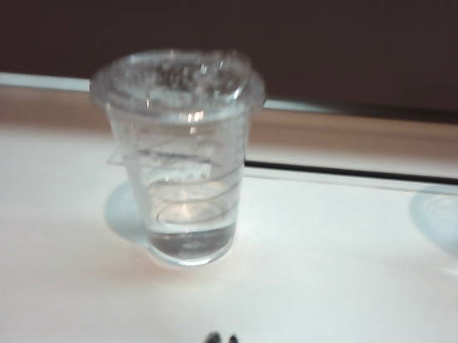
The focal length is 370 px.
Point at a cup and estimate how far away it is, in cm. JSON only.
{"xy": [181, 107], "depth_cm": 19.0}
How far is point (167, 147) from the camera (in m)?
0.196
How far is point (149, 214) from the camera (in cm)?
23.7
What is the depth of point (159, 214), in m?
0.232
